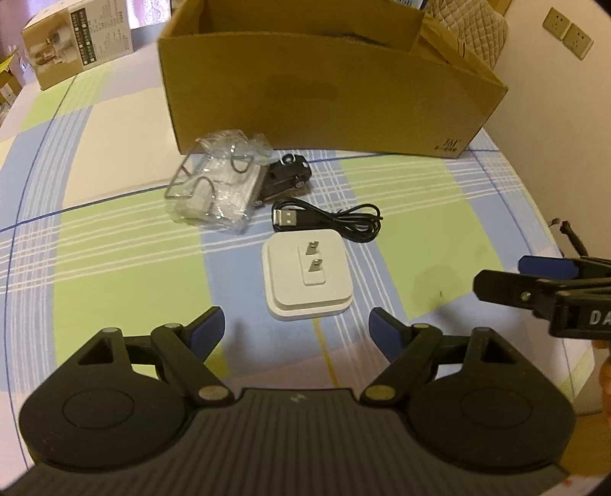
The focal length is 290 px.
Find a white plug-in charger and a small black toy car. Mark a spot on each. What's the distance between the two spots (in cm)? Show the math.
White plug-in charger: pixel (306, 271), depth ≈ 19.2 cm
Small black toy car: pixel (291, 171), depth ≈ 24.0 cm
Offset in the image plane ≈ 8.1 cm
Depth offset = 24.0 - 19.2 = 4.8 cm
Straight-line distance = sqrt(offset in the image plane^2 + depth offset^2) = sqrt(8.1^2 + 4.8^2) = 9.4 cm
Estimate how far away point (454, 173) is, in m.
0.31
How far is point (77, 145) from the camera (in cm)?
24.5
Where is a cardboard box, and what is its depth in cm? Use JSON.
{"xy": [342, 74], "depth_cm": 19.8}
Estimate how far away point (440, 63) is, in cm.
18.6
